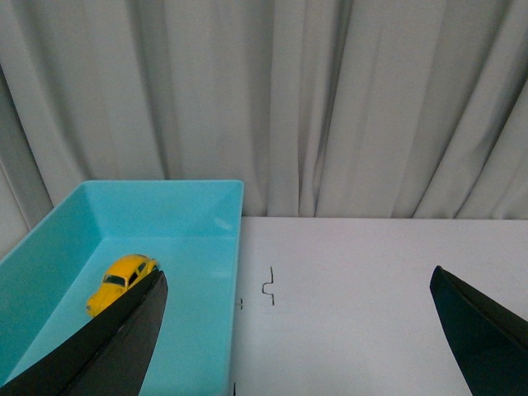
Measured from the fingertips, the toy near (130, 268) is thirty-six centimetres away.
Counting only the direction the gripper points, the turquoise storage bin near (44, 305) is ahead of the jaw tips by twenty centimetres.
The horizontal offset in the image from the tool tip to the turquoise storage bin is twenty-seven centimetres to the left.
As shown by the wrist cam, the gripper reaches the turquoise storage bin in aim by moving down.
